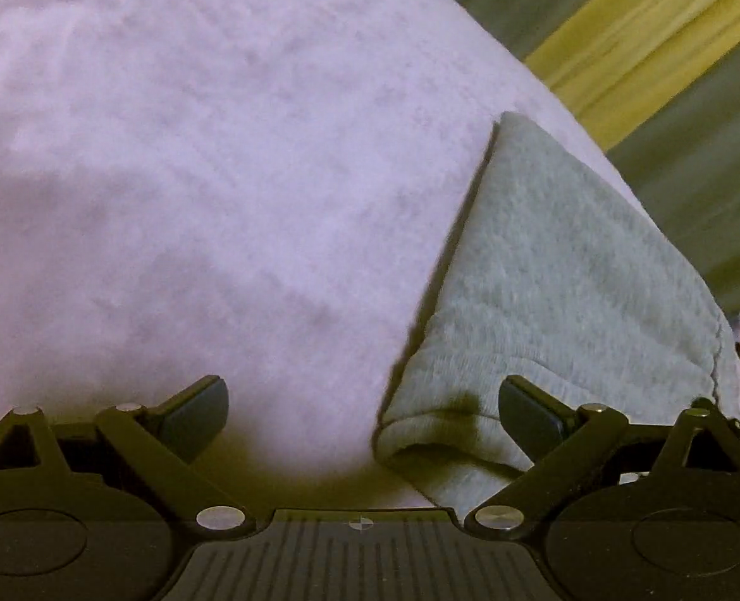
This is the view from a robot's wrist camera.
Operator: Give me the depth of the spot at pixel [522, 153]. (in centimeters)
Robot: Somewhere near 32.9 cm.
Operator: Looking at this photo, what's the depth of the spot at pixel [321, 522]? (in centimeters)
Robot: Somewhere near 6.5 cm.
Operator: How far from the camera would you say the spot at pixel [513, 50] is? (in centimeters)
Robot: Maybe 109.4 cm.
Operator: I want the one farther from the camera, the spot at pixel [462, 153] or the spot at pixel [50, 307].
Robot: the spot at pixel [462, 153]
